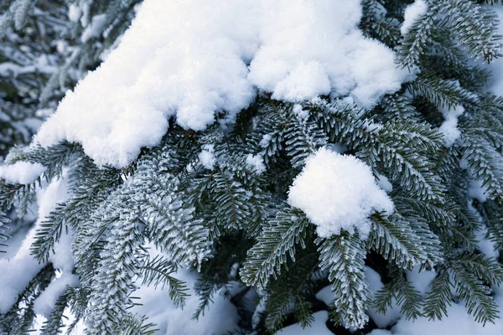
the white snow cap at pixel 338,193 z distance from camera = 457 millimeters
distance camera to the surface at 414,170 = 506 millimeters
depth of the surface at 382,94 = 621 millimeters
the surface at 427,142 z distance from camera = 495 millimeters
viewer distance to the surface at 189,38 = 623 millimeters
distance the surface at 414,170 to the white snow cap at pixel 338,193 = 123 millimeters
